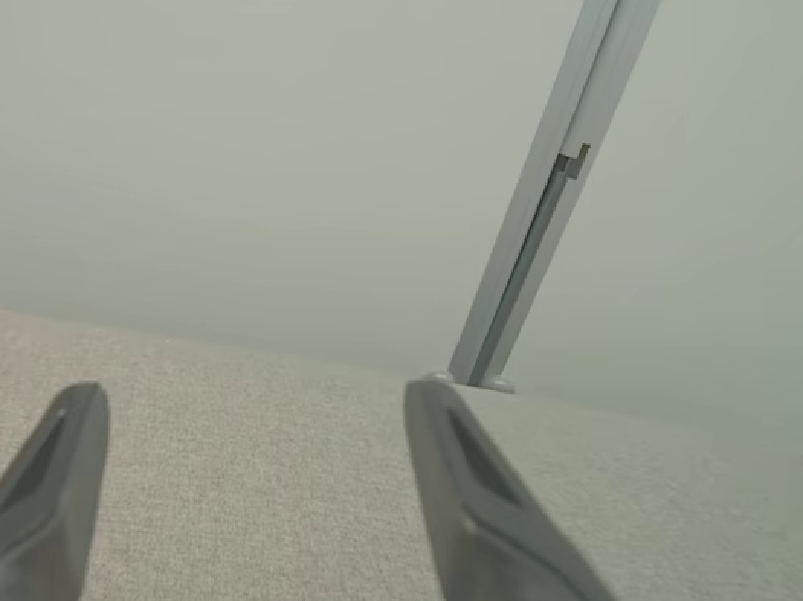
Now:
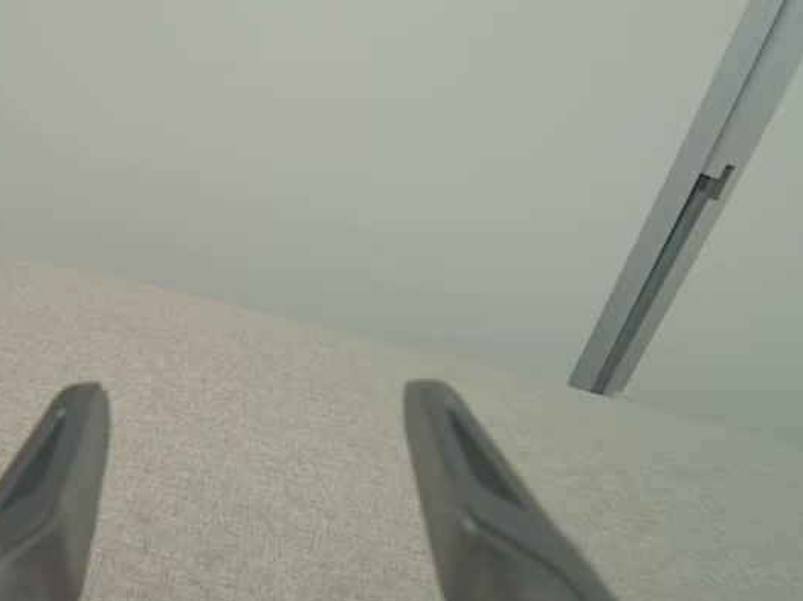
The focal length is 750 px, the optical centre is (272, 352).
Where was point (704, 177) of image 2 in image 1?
[562, 157]
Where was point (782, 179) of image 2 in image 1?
[637, 155]
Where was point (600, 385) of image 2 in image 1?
[476, 377]
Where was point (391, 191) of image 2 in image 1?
[253, 188]
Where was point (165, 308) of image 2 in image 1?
out of view
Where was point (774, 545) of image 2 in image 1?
[639, 539]
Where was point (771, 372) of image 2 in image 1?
[641, 345]
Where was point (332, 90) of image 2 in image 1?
[181, 85]
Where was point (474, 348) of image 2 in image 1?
[352, 343]
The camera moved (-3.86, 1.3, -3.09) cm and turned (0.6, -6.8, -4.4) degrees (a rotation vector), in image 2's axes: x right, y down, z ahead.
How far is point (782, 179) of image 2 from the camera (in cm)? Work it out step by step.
In image 1: (637, 155)
Lens distortion: too large to triangulate
Estimated depth ≈ 69.6 cm
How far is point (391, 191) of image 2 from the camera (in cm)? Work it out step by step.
In image 1: (253, 188)
Lens distortion: small
With the camera's turn undone = (253, 188) rotated by (-0.6, 6.8, 4.4) degrees = (354, 198)
Parallax in x = 354 - 391 = -37 px
Pixels from centre = 354 - 272 = 82 px
Depth = (focal length * move right - pixels from centre * move ahead) / parallax = (750 * (-3.86) - 82 * (-3.09)) / (-37) = (-2895 - (-253.38)) / (-37) = -2641.62 / (-37) = 71.4 cm
